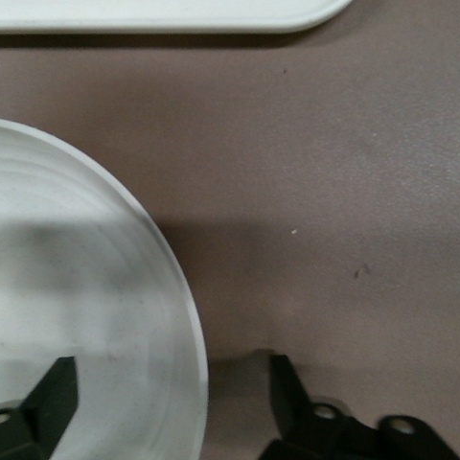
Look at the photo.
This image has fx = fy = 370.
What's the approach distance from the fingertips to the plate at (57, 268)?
1.0 centimetres.
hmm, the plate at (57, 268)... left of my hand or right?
Left.
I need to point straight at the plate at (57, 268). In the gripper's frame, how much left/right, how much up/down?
5.3 centimetres left, 4.2 centimetres up.
